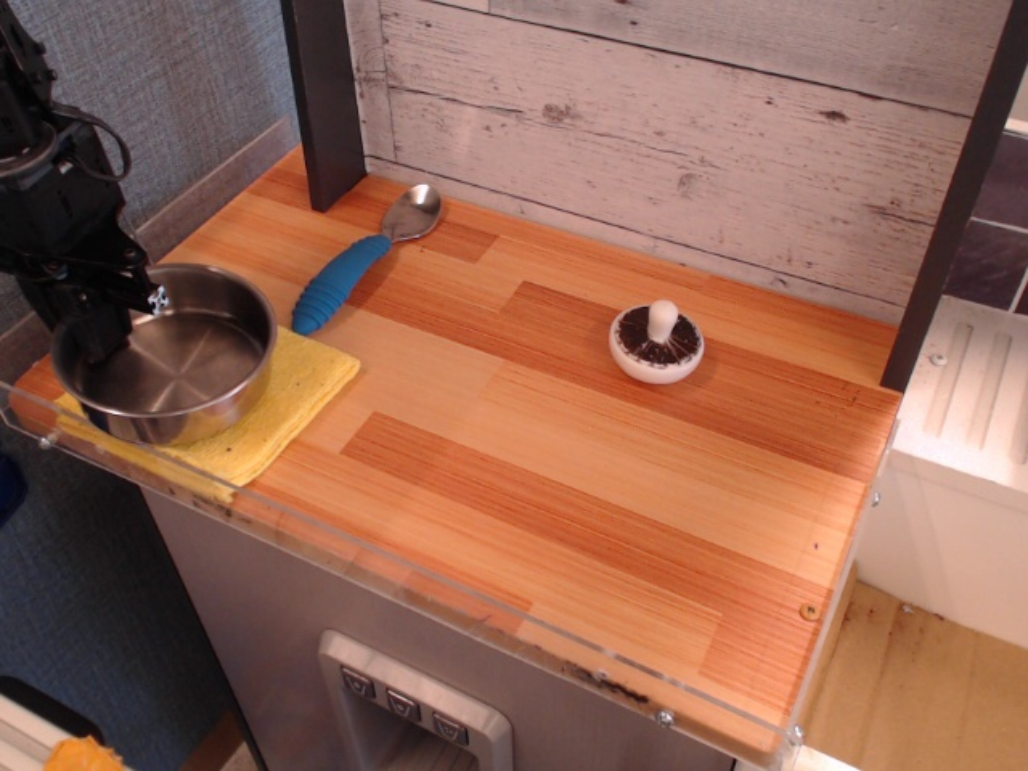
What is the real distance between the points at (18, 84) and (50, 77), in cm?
2.7
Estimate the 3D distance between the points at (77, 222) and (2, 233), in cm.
3.8
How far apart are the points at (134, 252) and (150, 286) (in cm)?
1.7
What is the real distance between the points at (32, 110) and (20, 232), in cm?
5.5
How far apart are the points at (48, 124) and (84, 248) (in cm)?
5.2
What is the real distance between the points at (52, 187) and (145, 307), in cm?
6.1
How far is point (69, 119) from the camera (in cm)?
41.1
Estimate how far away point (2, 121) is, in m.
0.38
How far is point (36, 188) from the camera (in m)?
0.40
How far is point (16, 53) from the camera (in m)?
0.36
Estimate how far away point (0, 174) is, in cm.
38.3
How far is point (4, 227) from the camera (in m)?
0.42
